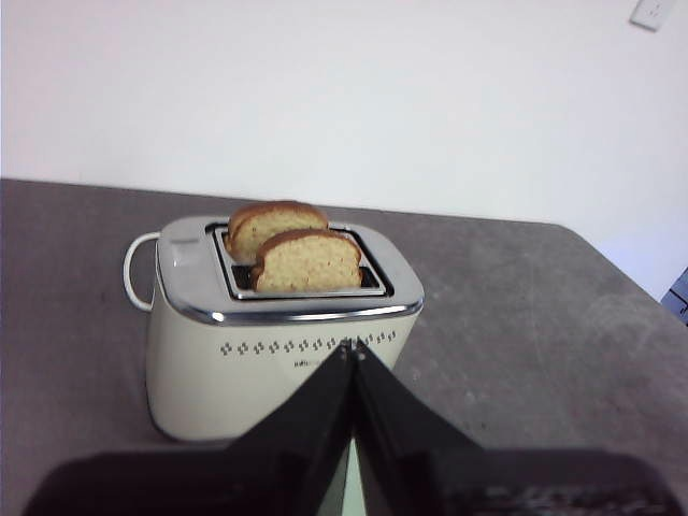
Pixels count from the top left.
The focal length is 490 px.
Which is closer to where the photo was taken from, the cream toaster @ (283, 354) or the spot at (671, 473)? The cream toaster @ (283, 354) is closer to the camera.
the spot at (297, 466) further than 4.1 centimetres from cam
Yes or no? yes
how far away is the cream toaster @ (283, 354) from the spot at (159, 275) 12.4 centimetres
how far is it the spot at (671, 473) to the spot at (297, 466) roughly 75.9 centimetres
I need the depth offset of the spot at (252, 86) relative to the spot at (159, 275), please. Just about 38.7 centimetres.
Which has the larger distance to the camera, the spot at (314, 477) or the spot at (515, 446)? The spot at (515, 446) is the more distant one.
